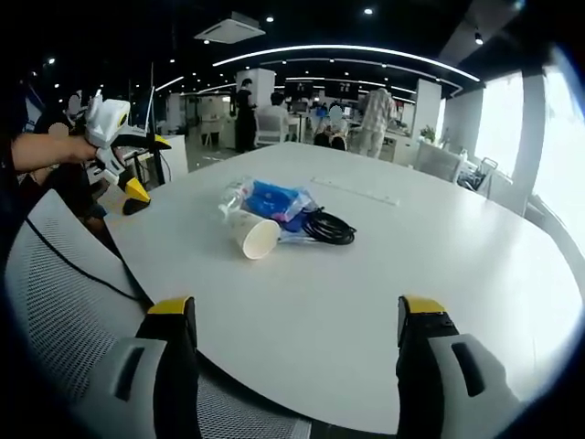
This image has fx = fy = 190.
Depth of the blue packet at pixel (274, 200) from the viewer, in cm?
43.7 centimetres

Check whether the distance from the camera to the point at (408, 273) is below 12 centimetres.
no

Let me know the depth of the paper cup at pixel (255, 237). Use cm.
30.9 centimetres

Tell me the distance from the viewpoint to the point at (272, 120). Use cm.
273.4 centimetres

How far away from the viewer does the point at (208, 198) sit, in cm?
51.1 centimetres

